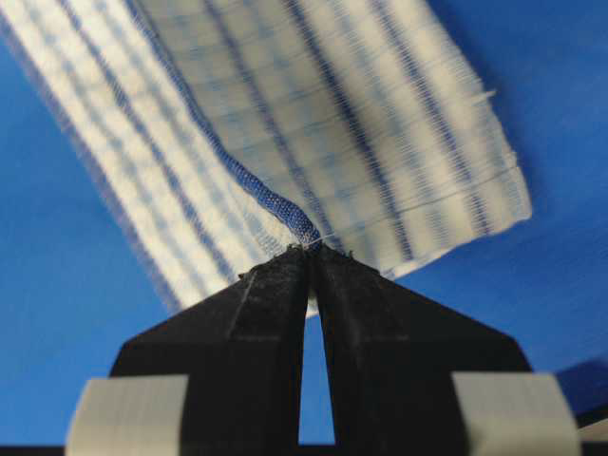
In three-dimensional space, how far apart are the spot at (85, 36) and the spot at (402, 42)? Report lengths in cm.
12.7cm
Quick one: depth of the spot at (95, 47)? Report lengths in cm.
24.7cm
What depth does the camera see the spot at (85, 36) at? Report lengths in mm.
248mm
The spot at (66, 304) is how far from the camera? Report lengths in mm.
269mm
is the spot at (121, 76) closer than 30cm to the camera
Yes
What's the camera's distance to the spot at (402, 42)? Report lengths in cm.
21.5cm
